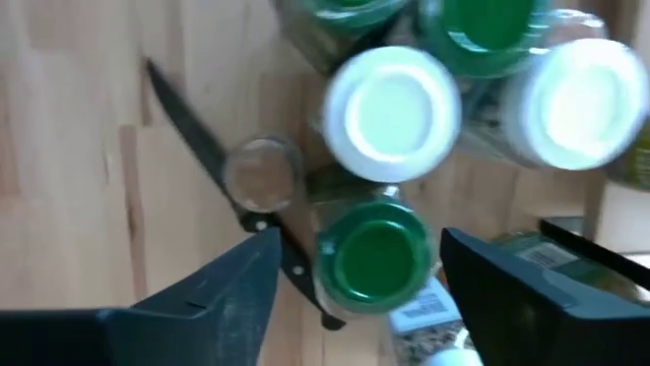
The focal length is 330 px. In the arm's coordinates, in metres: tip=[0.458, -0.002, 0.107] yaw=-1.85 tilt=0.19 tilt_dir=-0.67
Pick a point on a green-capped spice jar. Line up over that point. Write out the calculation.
Green-capped spice jar: at (373, 238)
Where the gripper would land: (360, 233)
Offset right in the image ≈ 0.005 m
Offset up in the image ≈ -0.002 m
Image right, in the arm's axes = (cos(yaw), sin(yaw)) = (cos(-1.85), sin(-1.85)) = (-0.276, -0.961)
Image up, in the arm's axes = (-sin(yaw), cos(yaw)) = (0.961, -0.276)
Move = offset right × image right + offset up × image up = 0.005 × (-0.276, -0.961) + (-0.002) × (0.961, -0.276) = (-0.003, -0.004) m
Target = tip + move = (0.458, -0.002) + (-0.003, -0.004) = (0.455, -0.006) m
Length of the move = √((-0.003)² + (-0.004)²) = 0.005 m
Already lined up (within 0.02 m)? 0.005 < 0.02, so yes
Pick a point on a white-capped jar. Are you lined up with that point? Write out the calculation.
White-capped jar: at (391, 105)
Where the gripper would land: (360, 233)
Offset right in the image ≈ 0.008 m
Offset up in the image ≈ 0.044 m
Image right, in the arm's axes = (cos(yaw), sin(yaw)) = (cos(-1.85), sin(-1.85)) = (-0.276, -0.961)
Image up, in the arm's axes = (-sin(yaw), cos(yaw)) = (0.961, -0.276)
Move = offset right × image right + offset up × image up = 0.008 × (-0.276, -0.961) + 0.044 × (0.961, -0.276) = (0.040, -0.020) m
Target = tip + move = (0.458, -0.002) + (0.040, -0.020) = (0.498, -0.022) m
Length of the move = √(0.040² + (-0.020)²) = 0.045 m
Lined up (within 0.02 m)? 0.045 ≥ 0.02, so no
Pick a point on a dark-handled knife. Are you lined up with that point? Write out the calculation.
Dark-handled knife: at (201, 141)
Where the gripper would land: (360, 233)
Offset right in the image ≈ -0.084 m
Offset up in the image ≈ 0.026 m
Image right, in the arm's axes = (cos(yaw), sin(yaw)) = (cos(-1.85), sin(-1.85)) = (-0.276, -0.961)
Image up, in the arm's axes = (-sin(yaw), cos(yaw)) = (0.961, -0.276)
Move = offset right × image right + offset up × image up = -0.084 × (-0.276, -0.961) + 0.026 × (0.961, -0.276) = (0.048, 0.074) m
Target = tip + move = (0.458, -0.002) + (0.048, 0.074) = (0.506, 0.072) m
Length of the move = √(0.048² + 0.074²) = 0.088 m
Lined up (within 0.02 m)? 0.088 ≥ 0.02, so no
